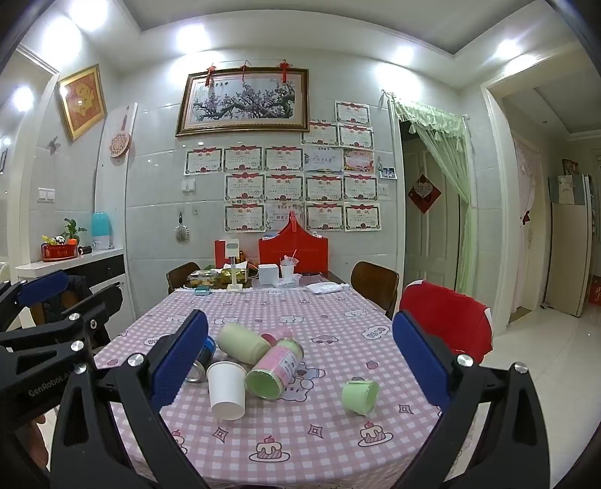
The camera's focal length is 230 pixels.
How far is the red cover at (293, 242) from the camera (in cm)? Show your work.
True size ≈ 40.9 cm
Edges: (259, 241), (327, 243)
Apparent size = √((327 - 259)² + (243 - 241)²) = 68 px
Depth = focal length × true size / apparent size = 230 × 40.9 / 68 = 138.3 cm
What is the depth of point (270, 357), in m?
0.39
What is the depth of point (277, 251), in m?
1.36
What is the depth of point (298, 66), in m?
1.45
